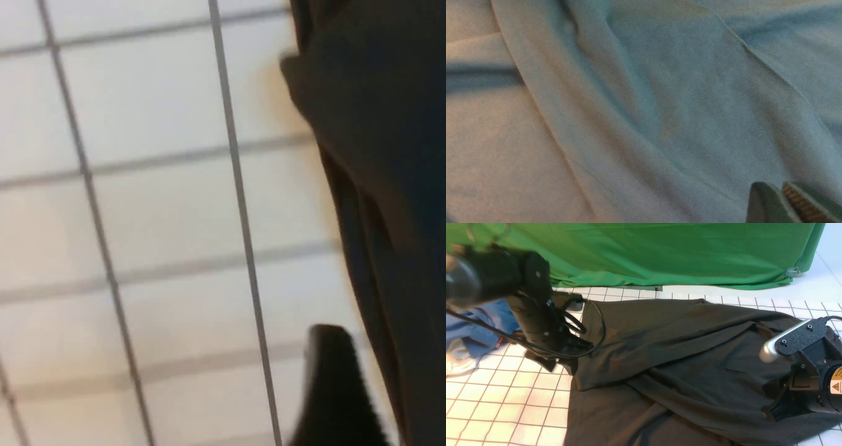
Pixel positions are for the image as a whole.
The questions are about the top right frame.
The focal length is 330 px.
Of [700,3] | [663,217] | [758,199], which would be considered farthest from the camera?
[700,3]

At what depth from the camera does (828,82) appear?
269 mm

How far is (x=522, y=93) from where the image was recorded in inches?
9.89

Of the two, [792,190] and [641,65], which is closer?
[792,190]

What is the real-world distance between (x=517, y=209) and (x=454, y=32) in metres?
0.144

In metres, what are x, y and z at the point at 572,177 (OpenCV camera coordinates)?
(-0.051, 0.047, 0.236)

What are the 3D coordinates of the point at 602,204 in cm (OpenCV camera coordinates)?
(-2.9, 6.6, 23.1)

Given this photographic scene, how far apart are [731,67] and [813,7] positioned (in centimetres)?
9.7

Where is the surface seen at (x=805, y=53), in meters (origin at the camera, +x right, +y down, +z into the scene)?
(0.137, -0.049, 0.274)

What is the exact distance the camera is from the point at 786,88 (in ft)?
0.869

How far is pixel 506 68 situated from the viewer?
25.6 centimetres

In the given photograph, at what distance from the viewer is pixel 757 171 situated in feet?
0.804

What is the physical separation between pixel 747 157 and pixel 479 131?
0.198m

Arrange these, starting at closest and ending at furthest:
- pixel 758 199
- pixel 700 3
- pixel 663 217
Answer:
pixel 758 199 → pixel 663 217 → pixel 700 3

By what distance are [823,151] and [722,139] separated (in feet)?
0.266

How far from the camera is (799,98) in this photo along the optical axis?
263mm

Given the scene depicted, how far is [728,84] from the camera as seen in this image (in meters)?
0.263

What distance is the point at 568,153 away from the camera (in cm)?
24.0

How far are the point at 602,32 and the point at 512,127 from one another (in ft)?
0.333

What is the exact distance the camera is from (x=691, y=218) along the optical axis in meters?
0.233

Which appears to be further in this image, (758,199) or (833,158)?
(833,158)

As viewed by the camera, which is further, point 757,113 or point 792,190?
point 757,113

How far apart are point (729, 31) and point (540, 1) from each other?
0.157m
